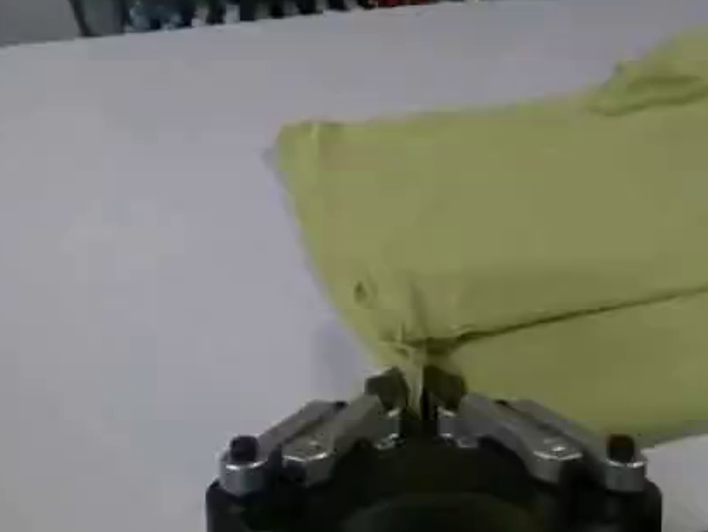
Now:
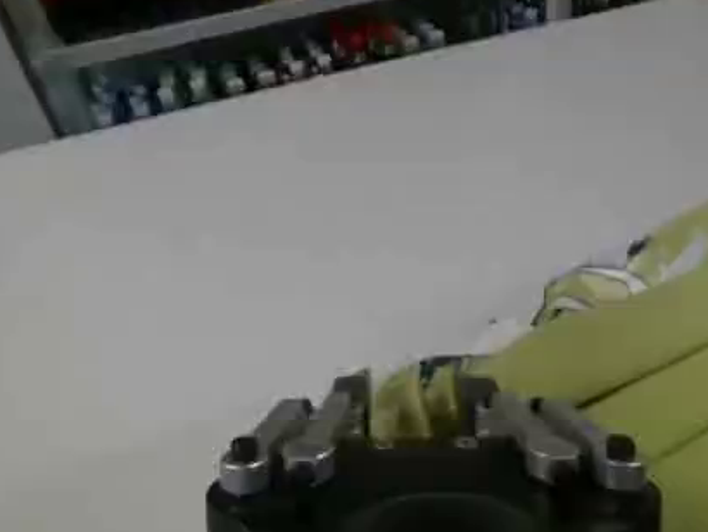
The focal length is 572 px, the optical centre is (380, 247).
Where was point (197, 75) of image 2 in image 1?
[231, 8]
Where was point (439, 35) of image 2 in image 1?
[475, 0]
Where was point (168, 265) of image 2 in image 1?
[181, 152]
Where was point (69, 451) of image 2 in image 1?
[73, 286]
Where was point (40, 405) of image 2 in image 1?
[51, 249]
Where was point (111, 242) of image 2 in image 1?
[130, 129]
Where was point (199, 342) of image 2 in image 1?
[200, 216]
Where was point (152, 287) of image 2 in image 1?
[164, 168]
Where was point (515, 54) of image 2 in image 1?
[540, 13]
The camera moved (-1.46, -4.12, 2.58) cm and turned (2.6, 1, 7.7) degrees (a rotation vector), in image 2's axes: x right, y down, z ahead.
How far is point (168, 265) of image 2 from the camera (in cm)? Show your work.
Match in image 1: (181, 152)
Lens distortion: small
Without the rotation = (181, 152) rotated by (-2.6, -1, -7.7) degrees = (162, 206)
Shift in y = 206 - 265 = -59 px
Pixels from centre = 206 - 247 = -41 px
Depth = (focal length * move down - pixels from centre * move ahead) / shift = (572 * (-4.12) - (-41) * 2.58) / (-59) = (-2356.64 - (-105.78)) / (-59) = -2250.86 / (-59) = 38.2 cm
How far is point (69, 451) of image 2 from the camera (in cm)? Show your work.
Match in image 1: (73, 286)
Lens distortion: small
Without the rotation = (73, 286) rotated by (-2.6, -1, -7.7) degrees = (68, 355)
Shift in y = 355 - 451 = -96 px
Pixels from centre = 355 - 247 = 108 px
Depth = (focal length * move down - pixels from centre * move ahead) / shift = (572 * (-4.12) - 108 * 2.58) / (-96) = (-2356.64 - 278.64) / (-96) = -2635.28 / (-96) = 27.5 cm
